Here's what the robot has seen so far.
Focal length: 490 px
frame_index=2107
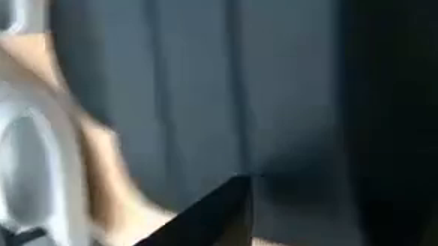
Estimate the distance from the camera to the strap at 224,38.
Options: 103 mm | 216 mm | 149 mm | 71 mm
103 mm
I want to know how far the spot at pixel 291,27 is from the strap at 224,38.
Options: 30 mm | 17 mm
17 mm
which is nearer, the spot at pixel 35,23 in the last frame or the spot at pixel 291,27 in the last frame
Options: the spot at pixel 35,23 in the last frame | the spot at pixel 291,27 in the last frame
the spot at pixel 291,27 in the last frame
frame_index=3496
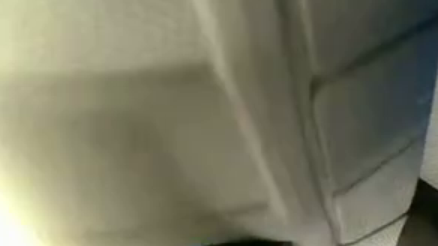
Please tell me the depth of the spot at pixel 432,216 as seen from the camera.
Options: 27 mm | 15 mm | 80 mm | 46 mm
80 mm
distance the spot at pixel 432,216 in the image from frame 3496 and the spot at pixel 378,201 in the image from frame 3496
11 mm
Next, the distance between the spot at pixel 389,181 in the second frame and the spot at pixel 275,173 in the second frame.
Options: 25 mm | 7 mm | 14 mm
25 mm
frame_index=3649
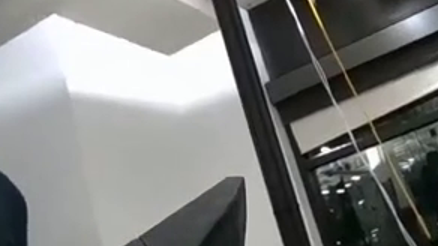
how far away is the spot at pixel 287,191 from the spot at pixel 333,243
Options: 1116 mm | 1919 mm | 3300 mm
3300 mm
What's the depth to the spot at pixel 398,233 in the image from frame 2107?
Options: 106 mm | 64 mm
106 mm
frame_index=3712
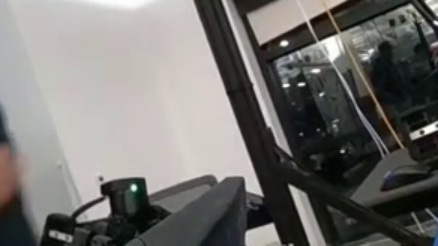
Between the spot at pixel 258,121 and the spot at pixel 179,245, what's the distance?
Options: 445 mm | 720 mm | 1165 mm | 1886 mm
720 mm
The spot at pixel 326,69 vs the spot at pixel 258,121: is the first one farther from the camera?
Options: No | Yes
Yes
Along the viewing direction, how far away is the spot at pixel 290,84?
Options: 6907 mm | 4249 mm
4249 mm
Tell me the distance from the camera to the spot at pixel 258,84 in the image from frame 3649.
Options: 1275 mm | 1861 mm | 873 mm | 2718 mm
873 mm
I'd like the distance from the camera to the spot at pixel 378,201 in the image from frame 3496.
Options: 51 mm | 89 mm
89 mm
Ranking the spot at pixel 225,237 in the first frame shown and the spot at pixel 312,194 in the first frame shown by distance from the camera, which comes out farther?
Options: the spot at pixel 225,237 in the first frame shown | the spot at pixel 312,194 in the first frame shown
the spot at pixel 312,194 in the first frame shown
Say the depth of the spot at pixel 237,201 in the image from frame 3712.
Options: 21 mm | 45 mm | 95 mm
95 mm
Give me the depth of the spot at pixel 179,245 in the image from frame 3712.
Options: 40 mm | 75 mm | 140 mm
75 mm
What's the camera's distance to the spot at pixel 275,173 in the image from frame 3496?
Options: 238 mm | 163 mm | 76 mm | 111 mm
76 mm
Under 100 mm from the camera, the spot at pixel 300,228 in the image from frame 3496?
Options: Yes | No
Yes
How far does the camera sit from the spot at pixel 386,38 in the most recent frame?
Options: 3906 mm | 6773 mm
3906 mm
